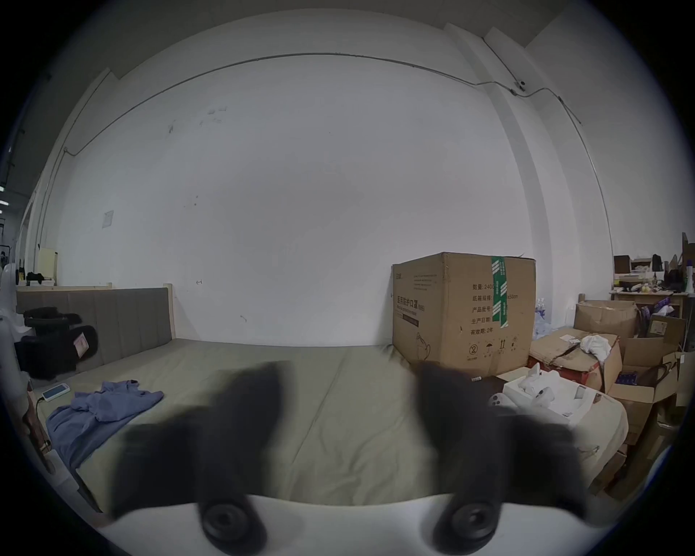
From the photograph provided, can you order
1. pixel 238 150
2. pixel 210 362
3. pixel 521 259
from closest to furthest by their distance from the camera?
1. pixel 521 259
2. pixel 210 362
3. pixel 238 150

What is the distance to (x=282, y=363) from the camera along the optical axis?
2.927 feet

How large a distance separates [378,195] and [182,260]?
55.66 inches

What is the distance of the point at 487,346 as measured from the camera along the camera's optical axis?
0.648m

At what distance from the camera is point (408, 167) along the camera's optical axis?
1.284 metres

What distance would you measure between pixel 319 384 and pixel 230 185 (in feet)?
4.355

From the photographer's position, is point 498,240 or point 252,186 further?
point 498,240

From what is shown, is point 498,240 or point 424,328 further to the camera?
point 498,240

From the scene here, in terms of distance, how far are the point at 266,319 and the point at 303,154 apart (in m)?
1.117

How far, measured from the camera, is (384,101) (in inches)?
50.56

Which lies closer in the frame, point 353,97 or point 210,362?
point 210,362

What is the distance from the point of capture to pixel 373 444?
38.2 centimetres

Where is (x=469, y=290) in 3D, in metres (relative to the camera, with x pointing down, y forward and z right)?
(0.043, 0.647, 0.433)

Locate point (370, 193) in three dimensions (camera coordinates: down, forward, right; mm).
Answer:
(-553, 1254, 151)

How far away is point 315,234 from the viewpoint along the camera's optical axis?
121.7 centimetres

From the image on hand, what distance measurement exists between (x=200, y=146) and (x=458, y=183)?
2.055 meters

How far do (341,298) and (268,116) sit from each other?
1.491 m

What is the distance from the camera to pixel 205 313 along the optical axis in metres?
1.135

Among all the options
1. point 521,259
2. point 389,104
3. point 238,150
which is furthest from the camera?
point 389,104

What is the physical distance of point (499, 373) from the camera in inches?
25.68

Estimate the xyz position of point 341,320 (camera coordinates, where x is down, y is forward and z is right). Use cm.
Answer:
(25.7, 122.3, -3.2)

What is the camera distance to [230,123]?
3.805 feet

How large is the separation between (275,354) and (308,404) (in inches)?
20.46
